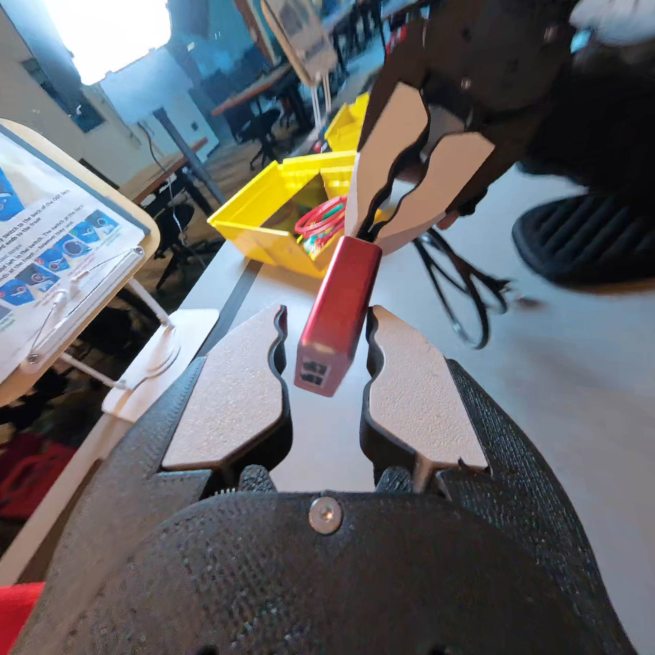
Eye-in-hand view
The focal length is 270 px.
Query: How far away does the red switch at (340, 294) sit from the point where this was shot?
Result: Estimated at 12.3 centimeters.
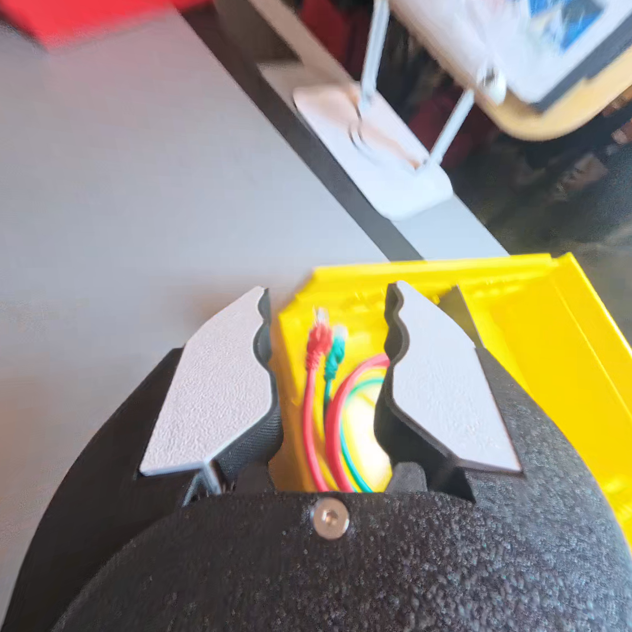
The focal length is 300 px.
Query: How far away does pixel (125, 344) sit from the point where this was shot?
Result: Estimated at 23.6 centimeters.
